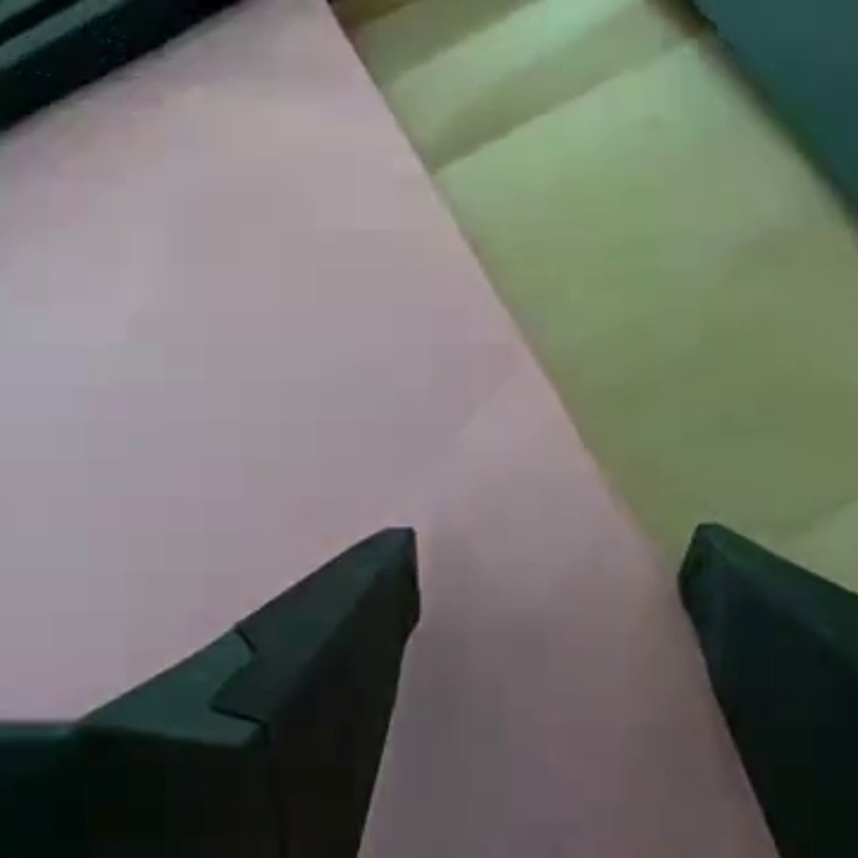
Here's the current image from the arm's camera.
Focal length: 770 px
**Quick one: lateral offset from the jaws to the pink sheet located at (x=139, y=365) (cm)? Return JSON. Use signs: + is left.**
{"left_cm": 7.4}

**Project the fingertip-to-pink sheet located at (x=139, y=365) vector onto the approach axis: how long is it (cm)? Return JSON.**
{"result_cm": 4.5}

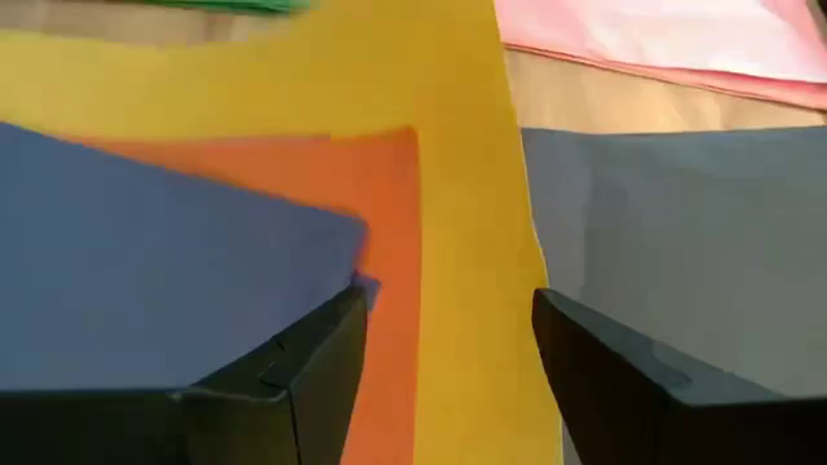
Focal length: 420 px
**Quick one: lateral offset from the jaws to the orange sheet located at (x=345, y=175) (cm)? Return JSON. Positive means left.**
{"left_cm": 4.2}

**Project the fingertip-to-yellow sheet located at (x=380, y=63) vector onto the approach axis: how long is it (cm)? Return JSON.**
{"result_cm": 13.9}

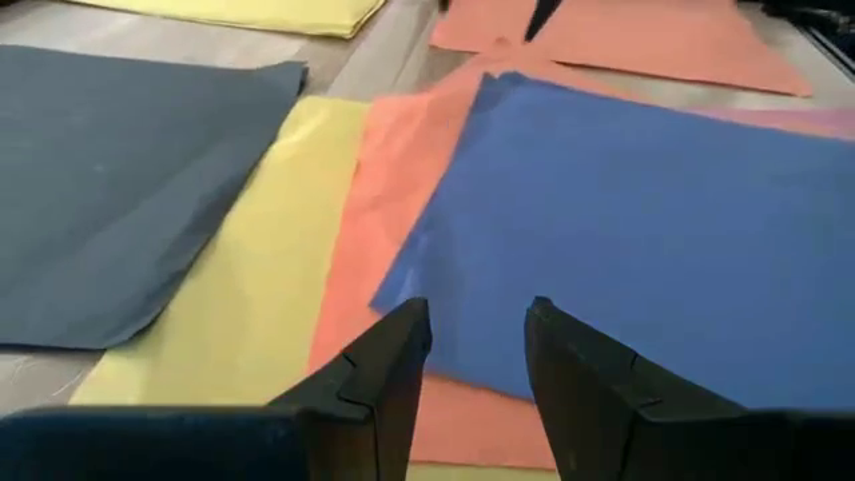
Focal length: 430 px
**Quick one: lateral offset from the jaws to the orange sheet located at (x=675, y=39) (cm)? Return JSON. Count left as positive.**
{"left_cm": -21.4}

**Project the fingertip-to-pink paper sheet located at (x=478, y=428) vector onto the approach axis: how long is it (cm)? Return JSON.**
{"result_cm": 2.2}

